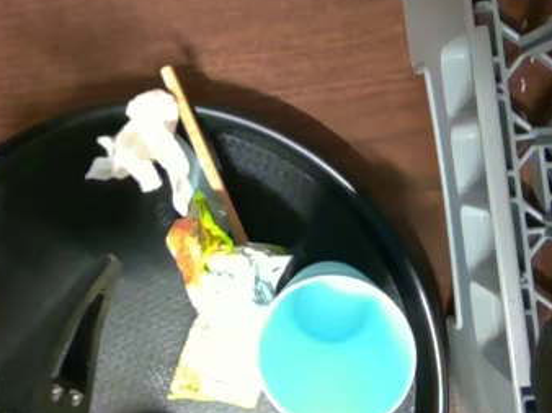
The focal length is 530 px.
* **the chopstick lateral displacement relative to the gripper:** left 5.8 centimetres
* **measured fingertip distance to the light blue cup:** 23.8 centimetres
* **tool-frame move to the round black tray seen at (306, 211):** right 2.5 centimetres; down 8.8 centimetres; forward 22.2 centimetres
